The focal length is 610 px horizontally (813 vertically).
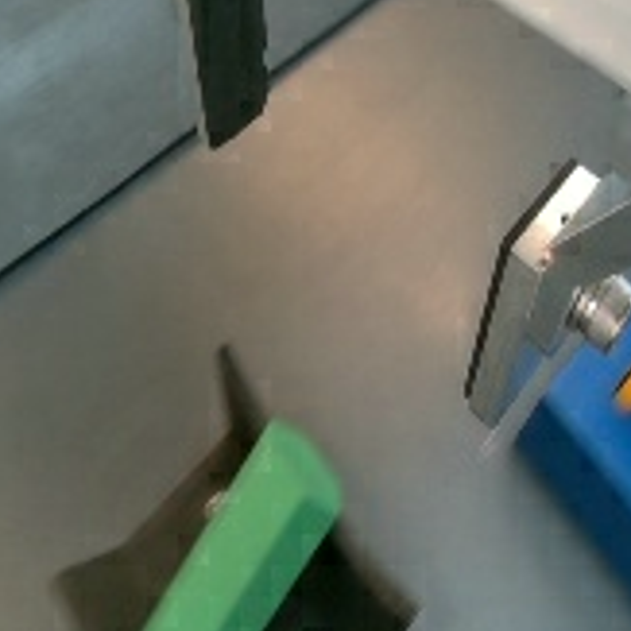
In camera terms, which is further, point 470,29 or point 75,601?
point 470,29

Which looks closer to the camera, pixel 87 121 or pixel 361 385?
pixel 361 385

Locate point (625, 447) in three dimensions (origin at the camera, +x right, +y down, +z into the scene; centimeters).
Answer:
(14.9, 4.8, 28.6)

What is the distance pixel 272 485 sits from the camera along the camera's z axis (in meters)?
0.230

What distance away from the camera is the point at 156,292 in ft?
1.211

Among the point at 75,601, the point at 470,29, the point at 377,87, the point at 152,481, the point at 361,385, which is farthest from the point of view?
the point at 470,29

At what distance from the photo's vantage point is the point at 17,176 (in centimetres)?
36.3

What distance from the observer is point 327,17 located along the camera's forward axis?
0.461m

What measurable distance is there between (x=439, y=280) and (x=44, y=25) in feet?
0.873

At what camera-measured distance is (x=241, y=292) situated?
372 mm

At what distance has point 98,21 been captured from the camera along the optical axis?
38.1cm

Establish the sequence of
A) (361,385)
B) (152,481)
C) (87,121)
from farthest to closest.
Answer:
(87,121) → (361,385) → (152,481)

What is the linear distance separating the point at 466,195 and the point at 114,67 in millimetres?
237

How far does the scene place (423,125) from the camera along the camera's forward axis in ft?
1.418

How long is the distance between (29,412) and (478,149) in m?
0.315

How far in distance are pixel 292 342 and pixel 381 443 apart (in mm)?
69

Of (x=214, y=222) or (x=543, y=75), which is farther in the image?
(x=543, y=75)

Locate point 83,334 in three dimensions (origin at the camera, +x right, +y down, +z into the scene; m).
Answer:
(-0.136, 0.009, 0.355)

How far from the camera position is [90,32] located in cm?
37.9

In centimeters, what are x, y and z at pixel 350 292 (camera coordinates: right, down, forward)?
(2.2, -1.0, 37.4)

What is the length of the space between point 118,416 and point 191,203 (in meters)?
0.118

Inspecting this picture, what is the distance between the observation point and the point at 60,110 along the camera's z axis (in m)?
0.373

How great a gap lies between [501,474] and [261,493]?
0.159 meters
